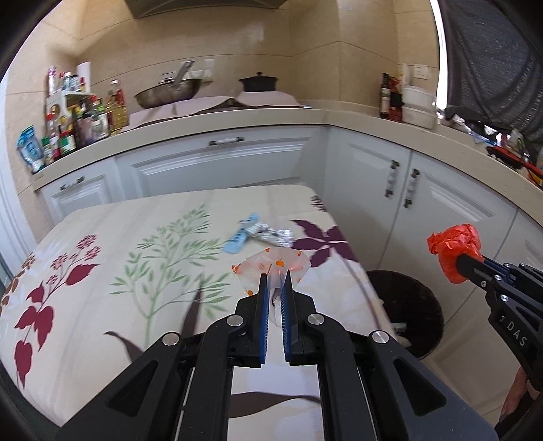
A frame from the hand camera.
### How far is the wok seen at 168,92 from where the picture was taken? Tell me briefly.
Maybe 0.604 m.

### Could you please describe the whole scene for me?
This is a kitchen with white cabinets below a pale counter that holds bottles and cookware. In front is a table with a leaf and flower pattern, where a dark gripper reaches in near some crumpled items. On the right, another black gripper holds a crumpled red item near a dark round opening on the floor side of the table.

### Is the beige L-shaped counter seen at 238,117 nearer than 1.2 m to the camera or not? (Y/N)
Y

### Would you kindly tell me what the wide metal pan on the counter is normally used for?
Frying or cooking food

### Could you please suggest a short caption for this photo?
Grippers tidying a kitchen

